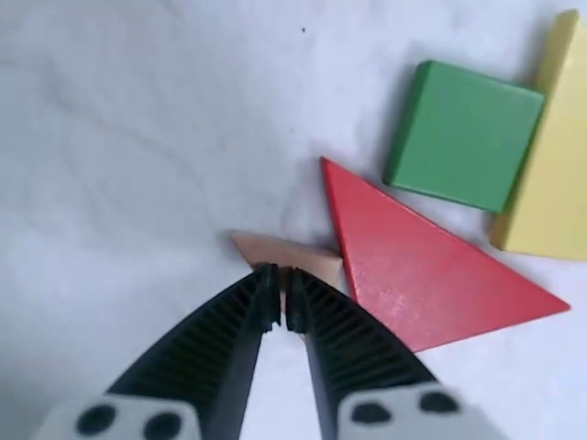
Query: What distance separates pixel (350, 148) from the camera?
Result: 12 cm
Query: please estimate depth for pixel (560, 315)
Result: 15 cm
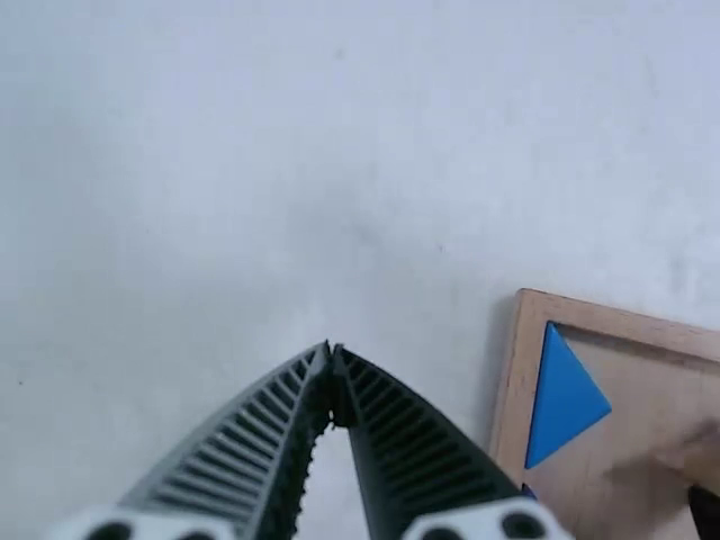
Query: What distance separates pixel (342, 95) from the camera?
Result: 18 cm
Query: please estimate depth for pixel (357, 21)
Result: 18 cm
